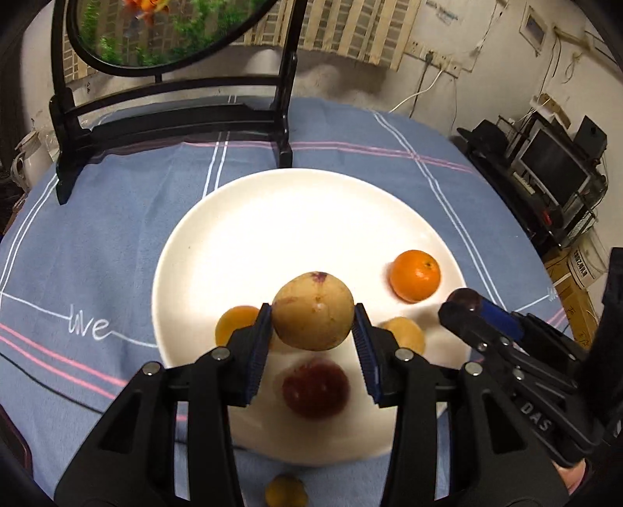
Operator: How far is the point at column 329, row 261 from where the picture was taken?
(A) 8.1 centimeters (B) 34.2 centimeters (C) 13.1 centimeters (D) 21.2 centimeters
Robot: (D)
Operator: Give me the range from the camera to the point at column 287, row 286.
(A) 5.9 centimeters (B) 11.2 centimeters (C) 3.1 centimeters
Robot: (B)
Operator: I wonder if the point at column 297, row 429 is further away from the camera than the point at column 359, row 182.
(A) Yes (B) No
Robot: (B)
